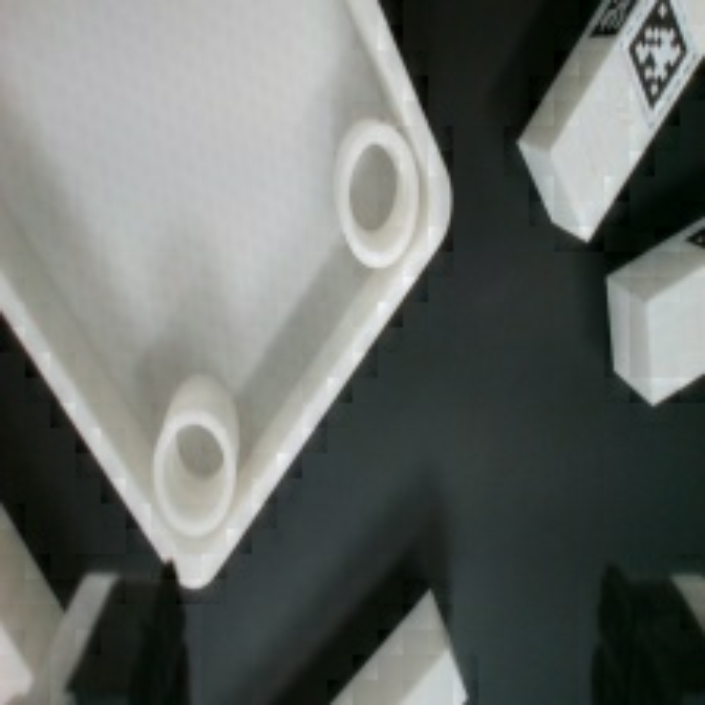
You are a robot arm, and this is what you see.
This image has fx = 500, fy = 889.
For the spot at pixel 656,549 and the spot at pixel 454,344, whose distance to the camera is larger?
spot at pixel 656,549
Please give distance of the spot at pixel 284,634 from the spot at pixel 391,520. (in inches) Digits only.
2.6
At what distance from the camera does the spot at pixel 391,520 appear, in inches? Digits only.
10.3
